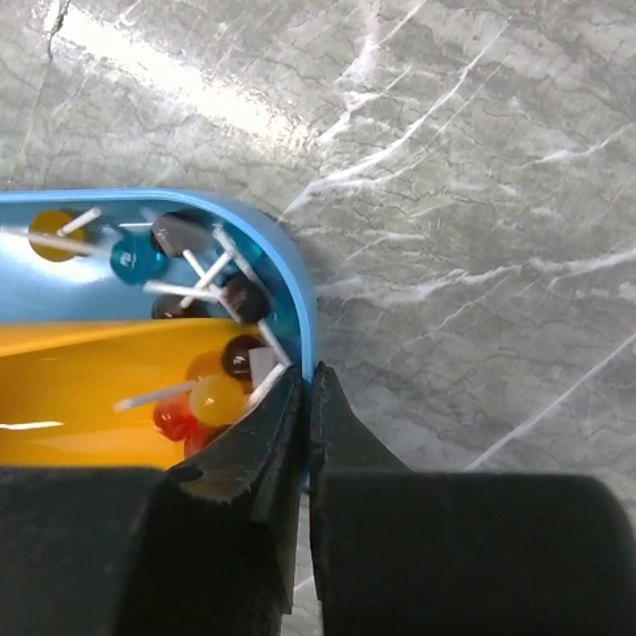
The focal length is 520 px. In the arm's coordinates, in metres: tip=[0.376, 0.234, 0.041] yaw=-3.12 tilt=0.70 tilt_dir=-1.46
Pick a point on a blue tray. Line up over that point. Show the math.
Blue tray: at (292, 284)
Where the gripper would land: (318, 356)
Error right in the picture ≈ -0.004 m
Error up in the picture ≈ 0.028 m
Picture right, in the arm's axes = (cos(yaw), sin(yaw)) = (cos(-3.12), sin(-3.12)) = (-1.000, -0.022)
Picture up, in the arm's axes = (-sin(yaw), cos(yaw)) = (0.022, -1.000)
Move = error right * picture right + error up * picture up = -0.004 * (-1.000, -0.022) + 0.028 * (0.022, -1.000) = (0.005, -0.028) m
New position = tip + move = (0.376, 0.234) + (0.005, -0.028) = (0.381, 0.206) m
Distance to move = sqrt(0.005^2 + (-0.028)^2) = 0.028 m
Already lined up (within 0.02 m)? 0.028 >= 0.02, so no
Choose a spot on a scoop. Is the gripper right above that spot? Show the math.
Scoop: at (27, 398)
Where the gripper would land: (318, 356)
Error right in the picture ≈ -0.098 m
Error up in the picture ≈ -0.013 m
Picture right, in the arm's axes = (cos(yaw), sin(yaw)) = (cos(-3.12), sin(-3.12)) = (-1.000, -0.022)
Picture up, in the arm's axes = (-sin(yaw), cos(yaw)) = (0.022, -1.000)
Move = error right * picture right + error up * picture up = -0.098 * (-1.000, -0.022) + (-0.013) * (0.022, -1.000) = (0.098, 0.015) m
New position = tip + move = (0.376, 0.234) + (0.098, 0.015) = (0.474, 0.249) m
Distance to move = sqrt(0.098^2 + 0.015^2) = 0.099 m
Lined up (within 0.02 m)? 0.099 >= 0.02, so no
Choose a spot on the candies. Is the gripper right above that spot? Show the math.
Candies: at (179, 252)
Where the gripper would land: (318, 356)
Error right in the picture ≈ -0.041 m
Error up in the picture ≈ 0.036 m
Picture right, in the arm's axes = (cos(yaw), sin(yaw)) = (cos(-3.12), sin(-3.12)) = (-1.000, -0.022)
Picture up, in the arm's axes = (-sin(yaw), cos(yaw)) = (0.022, -1.000)
Move = error right * picture right + error up * picture up = -0.041 * (-1.000, -0.022) + 0.036 * (0.022, -1.000) = (0.042, -0.035) m
New position = tip + move = (0.376, 0.234) + (0.042, -0.035) = (0.418, 0.199) m
Distance to move = sqrt(0.042^2 + (-0.035)^2) = 0.055 m
Lined up (within 0.02 m)? 0.055 >= 0.02, so no
